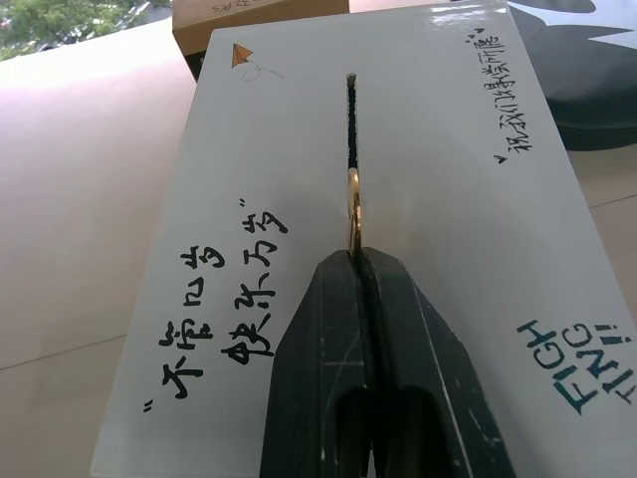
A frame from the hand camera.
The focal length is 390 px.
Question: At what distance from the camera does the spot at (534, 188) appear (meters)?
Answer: 0.111

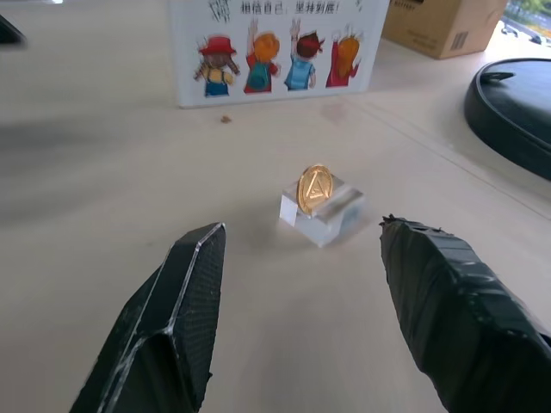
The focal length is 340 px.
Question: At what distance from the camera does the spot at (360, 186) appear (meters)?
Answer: 0.202

